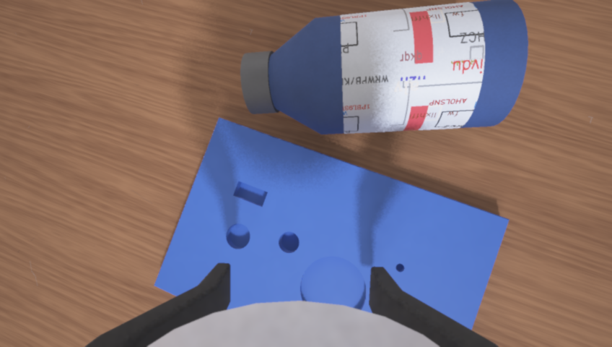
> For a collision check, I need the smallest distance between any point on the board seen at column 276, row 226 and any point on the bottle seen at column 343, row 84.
0.5 inches
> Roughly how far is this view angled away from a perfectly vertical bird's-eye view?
10 deg
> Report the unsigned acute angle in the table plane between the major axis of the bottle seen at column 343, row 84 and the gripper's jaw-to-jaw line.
2 deg
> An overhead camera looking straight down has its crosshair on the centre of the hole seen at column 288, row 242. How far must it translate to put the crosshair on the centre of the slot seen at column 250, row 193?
1.4 inches
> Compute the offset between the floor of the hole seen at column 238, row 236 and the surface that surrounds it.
0.2 inches
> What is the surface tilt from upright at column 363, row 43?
86 deg
